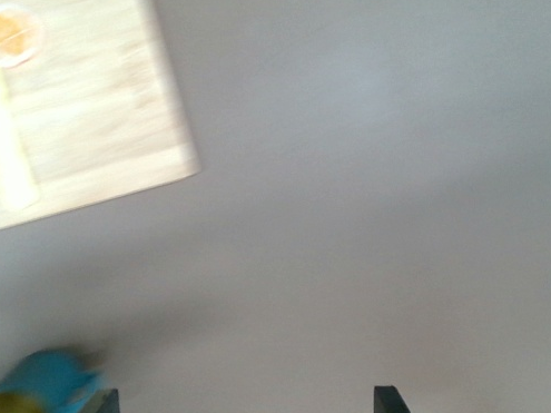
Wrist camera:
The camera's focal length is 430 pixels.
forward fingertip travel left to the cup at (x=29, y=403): 9.3 in
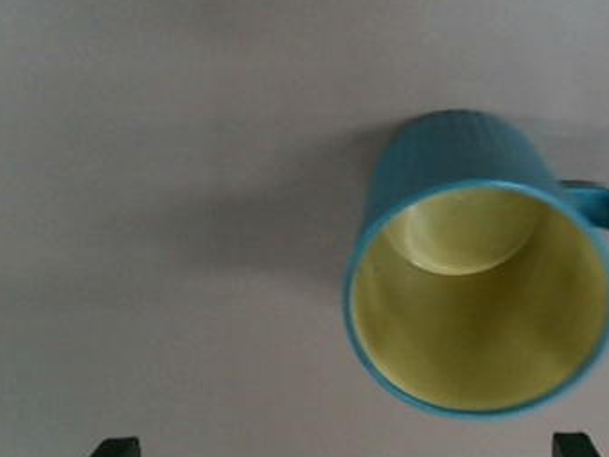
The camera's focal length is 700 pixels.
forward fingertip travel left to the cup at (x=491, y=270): 5.4 in
